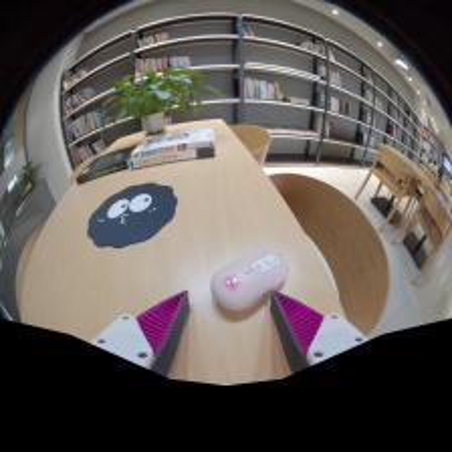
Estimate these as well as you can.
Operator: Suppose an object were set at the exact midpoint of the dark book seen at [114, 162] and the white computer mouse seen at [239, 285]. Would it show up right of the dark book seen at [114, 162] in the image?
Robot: Yes.
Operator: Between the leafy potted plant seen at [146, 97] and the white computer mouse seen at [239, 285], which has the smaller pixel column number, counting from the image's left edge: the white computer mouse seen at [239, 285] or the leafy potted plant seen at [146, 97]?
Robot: The leafy potted plant.
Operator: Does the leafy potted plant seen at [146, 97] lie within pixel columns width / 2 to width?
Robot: No.
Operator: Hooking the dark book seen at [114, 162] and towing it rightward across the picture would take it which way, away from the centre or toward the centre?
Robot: Toward the centre.
